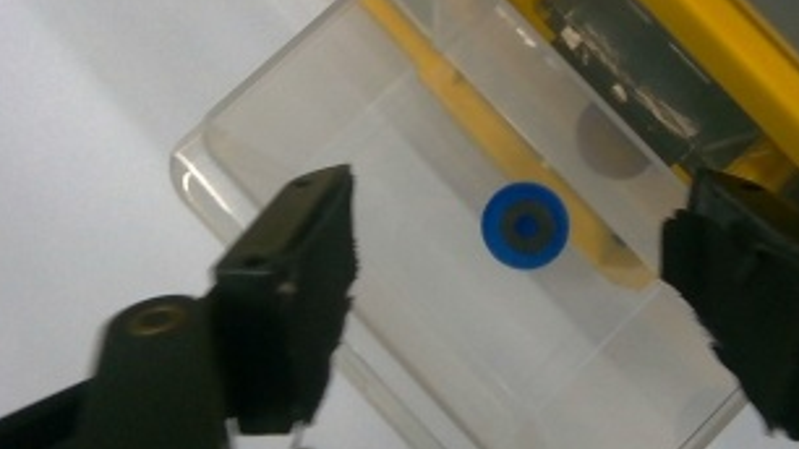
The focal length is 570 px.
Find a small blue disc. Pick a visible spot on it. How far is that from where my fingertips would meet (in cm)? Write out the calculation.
Where the fingertips would meet: at (506, 209), depth ≈ 11.2 cm
Small blue disc: at (526, 220), depth ≈ 19.0 cm
Ahead = object depth - fingertip depth = 19.0 - 11.2 = 7.8 cm
Right of the fingertips ≈ 1.3 cm
Down from the fingertips ≈ 0.8 cm
Distance = √(ahead² + right² + down²) = √(7.8² + 1.3² + 0.8²) = 7.9 cm
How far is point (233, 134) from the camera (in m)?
0.122
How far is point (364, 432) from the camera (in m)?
0.300
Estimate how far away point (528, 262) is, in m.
0.188
